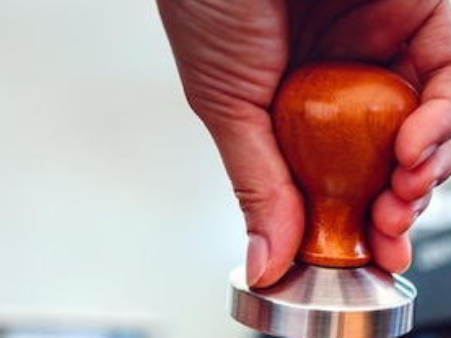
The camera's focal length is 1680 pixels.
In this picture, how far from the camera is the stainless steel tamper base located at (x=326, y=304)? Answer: About 0.528 metres.
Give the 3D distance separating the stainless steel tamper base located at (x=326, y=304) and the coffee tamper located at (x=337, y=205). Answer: About 0.037 metres.
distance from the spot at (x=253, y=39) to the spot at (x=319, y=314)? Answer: About 0.102 metres.
